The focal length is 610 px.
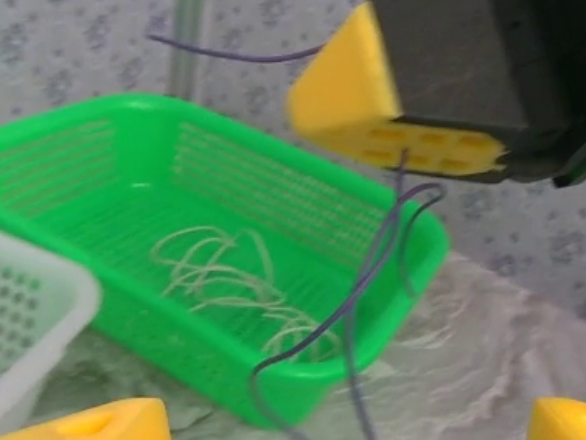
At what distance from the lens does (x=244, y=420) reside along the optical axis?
1.453 feet

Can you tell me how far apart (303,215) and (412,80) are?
45.0cm

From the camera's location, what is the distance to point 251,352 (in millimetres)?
367

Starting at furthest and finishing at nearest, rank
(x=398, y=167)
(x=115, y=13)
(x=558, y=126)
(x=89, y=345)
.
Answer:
(x=115, y=13)
(x=89, y=345)
(x=398, y=167)
(x=558, y=126)

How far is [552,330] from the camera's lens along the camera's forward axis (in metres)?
0.597

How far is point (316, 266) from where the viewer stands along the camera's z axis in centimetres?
60.3

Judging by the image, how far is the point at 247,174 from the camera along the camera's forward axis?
62.5 centimetres

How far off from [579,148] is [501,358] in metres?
0.426

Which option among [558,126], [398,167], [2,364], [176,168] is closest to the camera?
[558,126]

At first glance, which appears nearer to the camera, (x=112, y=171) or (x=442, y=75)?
(x=442, y=75)

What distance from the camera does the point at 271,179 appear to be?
613mm

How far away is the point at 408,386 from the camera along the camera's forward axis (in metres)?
0.499

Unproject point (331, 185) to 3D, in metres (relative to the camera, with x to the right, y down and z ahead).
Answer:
(0.038, -0.033, 0.584)

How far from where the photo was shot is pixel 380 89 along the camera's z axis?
0.519 feet

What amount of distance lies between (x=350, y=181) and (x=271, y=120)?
33.0cm

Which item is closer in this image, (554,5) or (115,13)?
(554,5)

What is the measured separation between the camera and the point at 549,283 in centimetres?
70.5

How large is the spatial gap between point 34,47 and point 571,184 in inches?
26.84

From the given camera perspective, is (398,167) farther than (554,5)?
Yes

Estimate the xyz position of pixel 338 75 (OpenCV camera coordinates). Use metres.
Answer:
(0.013, -0.040, 0.169)

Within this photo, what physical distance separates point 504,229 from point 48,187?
19.68 inches

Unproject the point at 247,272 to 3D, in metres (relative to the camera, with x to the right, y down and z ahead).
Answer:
(-0.041, 0.049, 0.572)

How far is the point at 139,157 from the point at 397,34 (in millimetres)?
531
